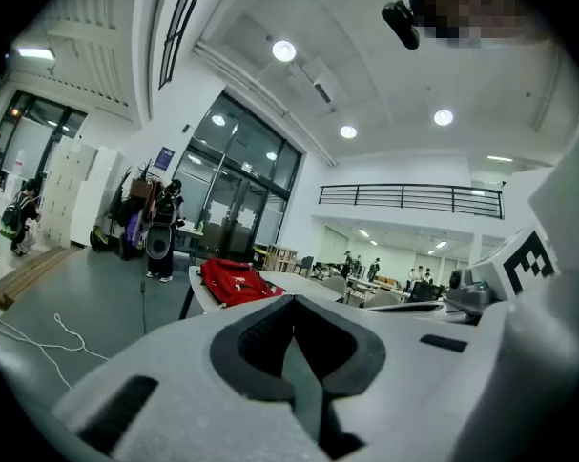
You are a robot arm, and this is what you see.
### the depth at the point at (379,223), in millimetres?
I'd say 4090 millimetres.

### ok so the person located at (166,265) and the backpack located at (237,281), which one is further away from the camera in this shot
The person is further.

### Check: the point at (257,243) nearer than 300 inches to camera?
Yes

